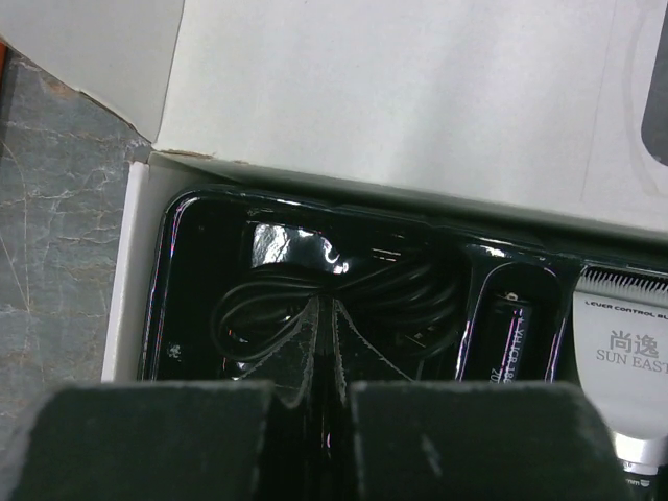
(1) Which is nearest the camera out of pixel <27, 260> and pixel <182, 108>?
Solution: Pretty sure it's pixel <182, 108>.
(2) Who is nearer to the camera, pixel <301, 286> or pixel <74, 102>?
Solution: That's pixel <301, 286>.
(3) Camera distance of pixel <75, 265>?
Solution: I'd estimate 21.2 cm.
